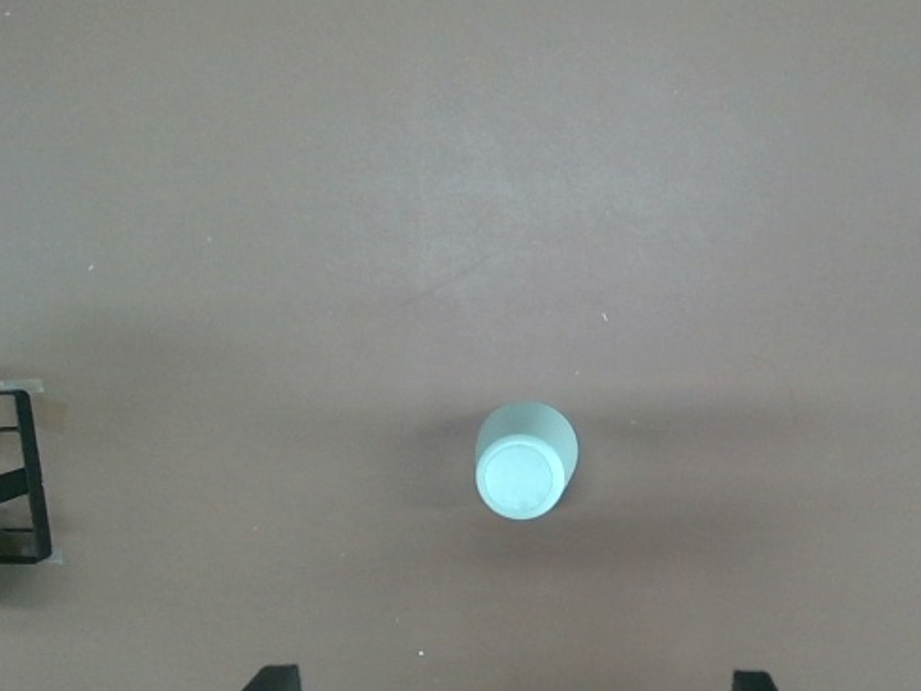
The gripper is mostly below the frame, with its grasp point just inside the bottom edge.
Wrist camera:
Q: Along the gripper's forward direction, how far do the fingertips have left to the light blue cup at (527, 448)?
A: About 0.296 meters.
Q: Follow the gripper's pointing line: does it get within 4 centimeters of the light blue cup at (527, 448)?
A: Yes.
